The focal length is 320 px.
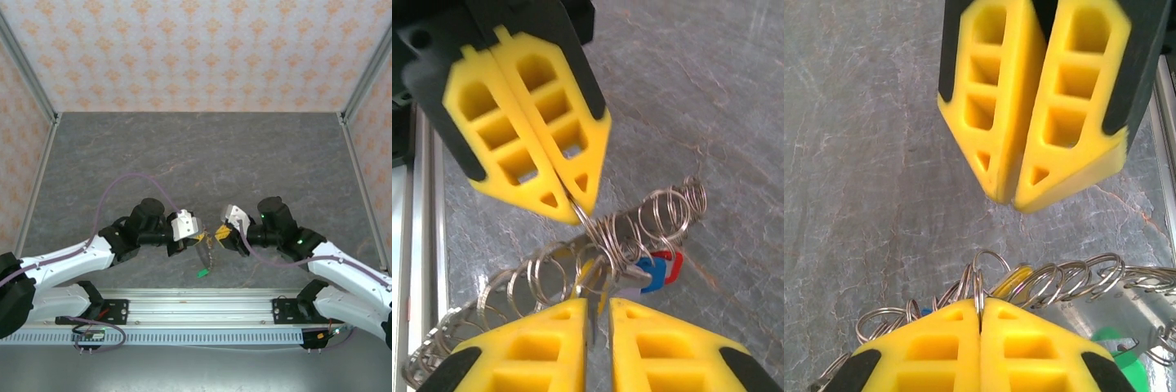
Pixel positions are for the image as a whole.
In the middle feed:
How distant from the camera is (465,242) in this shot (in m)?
0.275

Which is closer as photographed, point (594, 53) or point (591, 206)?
point (591, 206)

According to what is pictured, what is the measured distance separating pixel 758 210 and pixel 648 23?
314 mm

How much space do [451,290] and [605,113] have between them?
0.690ft

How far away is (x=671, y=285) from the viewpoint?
232 millimetres

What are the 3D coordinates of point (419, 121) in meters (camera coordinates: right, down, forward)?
(-0.194, -0.086, 0.372)

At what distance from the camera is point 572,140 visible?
11.7 centimetres

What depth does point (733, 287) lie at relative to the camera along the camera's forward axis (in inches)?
8.87

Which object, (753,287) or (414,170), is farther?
(414,170)

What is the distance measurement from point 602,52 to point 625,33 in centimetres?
5.3

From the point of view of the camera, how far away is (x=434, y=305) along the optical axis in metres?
0.251

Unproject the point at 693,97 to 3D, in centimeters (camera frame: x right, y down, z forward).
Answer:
(11.5, -10.7, 34.0)

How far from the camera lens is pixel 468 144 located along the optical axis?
10.0 centimetres

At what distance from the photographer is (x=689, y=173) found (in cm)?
28.4

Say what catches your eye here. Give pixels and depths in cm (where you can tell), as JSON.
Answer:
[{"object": "red key", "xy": [676, 263]}, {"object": "blue key", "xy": [653, 275], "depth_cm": 15.0}]

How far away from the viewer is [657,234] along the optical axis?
0.456ft

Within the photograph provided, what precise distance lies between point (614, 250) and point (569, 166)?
0.120 ft

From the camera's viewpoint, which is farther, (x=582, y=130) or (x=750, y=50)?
(x=750, y=50)
